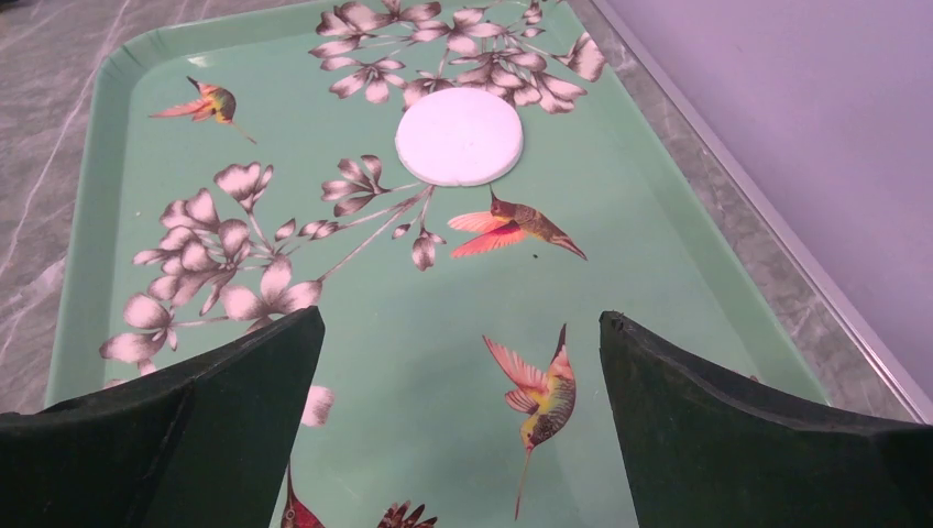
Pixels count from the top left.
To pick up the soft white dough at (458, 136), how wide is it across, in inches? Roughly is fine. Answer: 3 inches
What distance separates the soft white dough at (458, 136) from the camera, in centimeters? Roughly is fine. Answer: 28 centimeters
